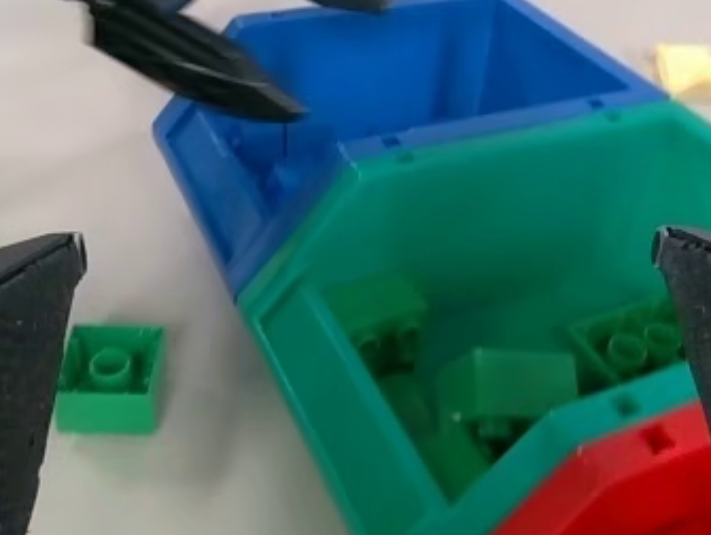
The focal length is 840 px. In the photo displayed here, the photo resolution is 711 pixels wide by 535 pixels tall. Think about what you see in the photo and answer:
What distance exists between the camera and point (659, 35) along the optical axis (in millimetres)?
559

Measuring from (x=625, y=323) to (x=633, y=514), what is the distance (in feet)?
0.377

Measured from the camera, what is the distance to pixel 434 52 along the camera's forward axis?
0.388 meters

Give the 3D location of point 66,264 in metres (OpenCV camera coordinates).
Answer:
(-0.033, 0.000, 0.097)

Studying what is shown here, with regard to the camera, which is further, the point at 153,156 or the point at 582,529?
the point at 153,156

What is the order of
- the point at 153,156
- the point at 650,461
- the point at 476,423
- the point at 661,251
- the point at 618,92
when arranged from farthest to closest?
the point at 153,156
the point at 618,92
the point at 476,423
the point at 650,461
the point at 661,251

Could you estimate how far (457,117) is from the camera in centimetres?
41.4

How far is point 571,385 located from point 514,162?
3.11 inches

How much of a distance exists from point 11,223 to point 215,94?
13.4 cm

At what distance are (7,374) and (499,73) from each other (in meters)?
0.347

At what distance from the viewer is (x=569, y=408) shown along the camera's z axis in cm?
20.1

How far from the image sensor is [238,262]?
0.954 ft

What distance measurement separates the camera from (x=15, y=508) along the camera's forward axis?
0.267 feet

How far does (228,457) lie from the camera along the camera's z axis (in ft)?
0.899

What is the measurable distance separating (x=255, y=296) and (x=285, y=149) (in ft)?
0.363

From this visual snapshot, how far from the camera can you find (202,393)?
29.2 centimetres

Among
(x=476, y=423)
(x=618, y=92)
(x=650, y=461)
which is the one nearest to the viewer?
(x=650, y=461)

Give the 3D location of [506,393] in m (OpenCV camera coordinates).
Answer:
(0.043, 0.036, 0.247)

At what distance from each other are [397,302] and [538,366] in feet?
0.177

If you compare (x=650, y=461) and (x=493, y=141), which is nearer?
(x=650, y=461)

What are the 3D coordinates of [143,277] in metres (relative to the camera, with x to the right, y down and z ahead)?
(-0.085, 0.003, 0.336)

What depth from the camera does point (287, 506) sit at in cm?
26.2

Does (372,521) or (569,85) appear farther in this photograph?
(569,85)
